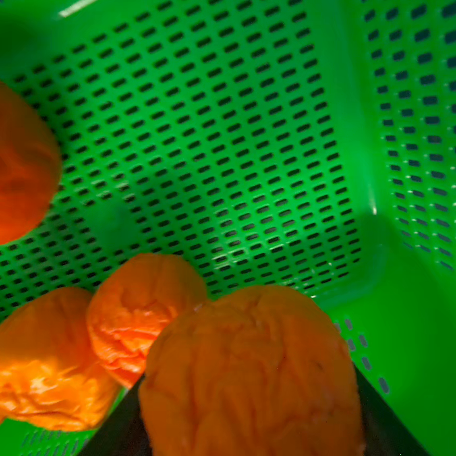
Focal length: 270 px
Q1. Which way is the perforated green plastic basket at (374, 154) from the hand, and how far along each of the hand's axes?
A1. right: 2.7 in; up: 2.2 in; forward: 3.4 in

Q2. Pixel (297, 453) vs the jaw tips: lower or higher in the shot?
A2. lower

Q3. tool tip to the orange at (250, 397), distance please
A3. about 1.3 in

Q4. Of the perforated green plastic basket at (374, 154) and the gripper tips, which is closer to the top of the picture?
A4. the perforated green plastic basket at (374, 154)

